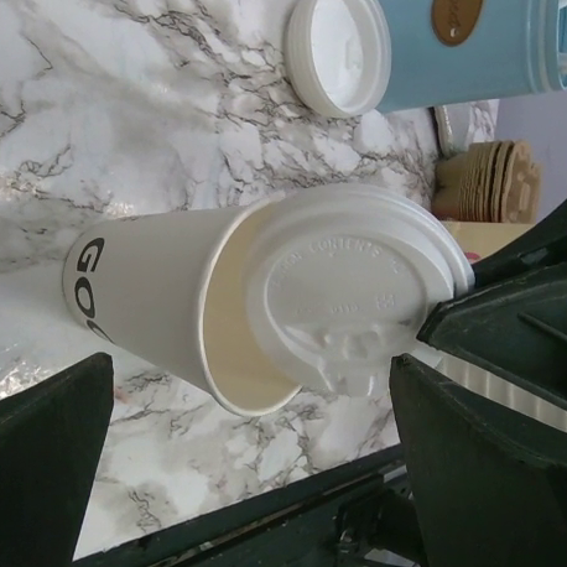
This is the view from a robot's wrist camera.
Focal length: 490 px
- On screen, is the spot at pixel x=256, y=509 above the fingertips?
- No.
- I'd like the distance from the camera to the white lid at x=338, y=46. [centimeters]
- It's 36.0 centimeters away.
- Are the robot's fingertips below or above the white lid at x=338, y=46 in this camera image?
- The robot's fingertips appear below the white lid at x=338, y=46 in the camera image.
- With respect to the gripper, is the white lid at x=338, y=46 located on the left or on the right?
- right
